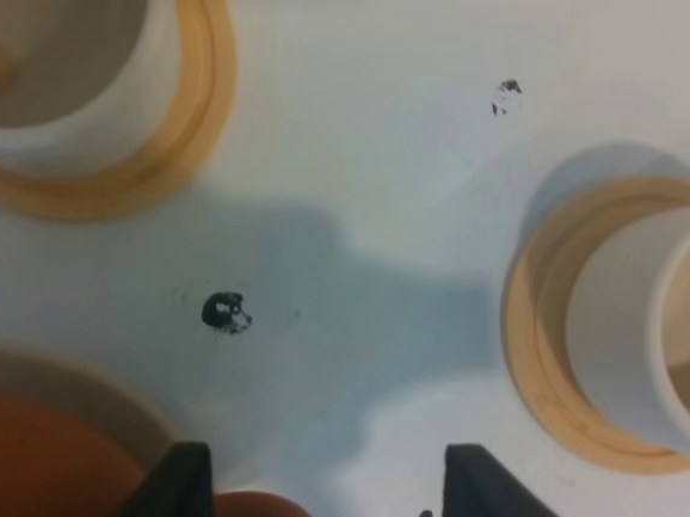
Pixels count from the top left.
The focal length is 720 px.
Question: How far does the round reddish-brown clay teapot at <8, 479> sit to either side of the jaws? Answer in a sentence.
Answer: The lateral move that lines the hand up with the round reddish-brown clay teapot at <8, 479> is 0.052 m to the left.

